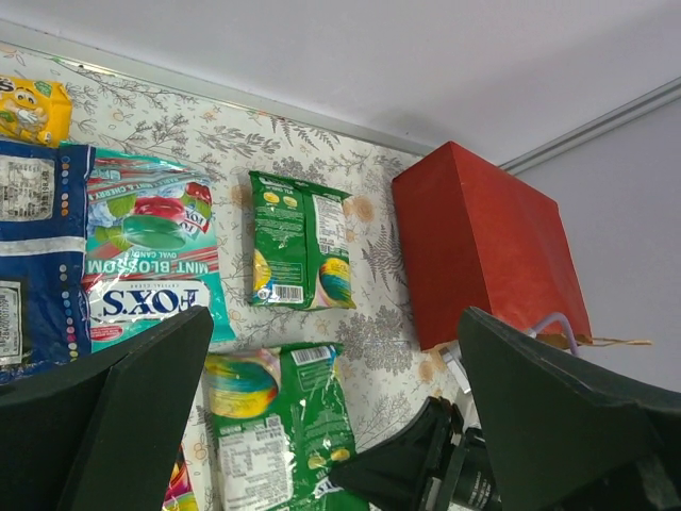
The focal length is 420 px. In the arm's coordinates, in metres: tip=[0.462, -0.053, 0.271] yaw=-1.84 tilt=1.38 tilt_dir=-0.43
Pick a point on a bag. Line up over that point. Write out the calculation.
Bag: pixel (152, 247)
Spot straight below the gripper: (128, 391)
Gap right in the image ≈ -0.012 m (as if seen from straight overhead; perspective puts the point's pixel right of the landing spot)
Gap up in the image ≈ 0.113 m
Image right, in the arm's axes = (cos(yaw), sin(yaw)) = (cos(-1.84), sin(-1.84)) = (-0.266, -0.964)
Image up, in the arm's axes = (-sin(yaw), cos(yaw)) = (0.964, -0.266)
Move = gap right × image right + gap up × image up = -0.012 × (-0.266, -0.964) + 0.113 × (0.964, -0.266) = (0.112, -0.018) m
Target = tip + move = (0.462, -0.053) + (0.112, -0.018) = (0.574, -0.071) m
Length of the move = √(0.112² + (-0.018)²) = 0.113 m
Already lined up (within 0.02 m)? 0.113 ≥ 0.02, so no
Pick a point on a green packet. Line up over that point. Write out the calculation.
Green packet: pixel (282, 430)
Spot straight below the gripper: (128, 391)
Gap right in the image ≈ 0.123 m
Gap up in the image ≈ -0.024 m
Image right, in the arm's axes = (cos(yaw), sin(yaw)) = (cos(-1.84), sin(-1.84)) = (-0.266, -0.964)
Image up, in the arm's axes = (-sin(yaw), cos(yaw)) = (0.964, -0.266)
Move = gap right × image right + gap up × image up = 0.123 × (-0.266, -0.964) + (-0.024) × (0.964, -0.266) = (-0.056, -0.112) m
Target = tip + move = (0.462, -0.053) + (-0.056, -0.112) = (0.406, -0.165) m
Length of the move = √((-0.056)² + (-0.112)²) = 0.125 m
Already lined up (within 0.02 m)? 0.125 ≥ 0.02, so no
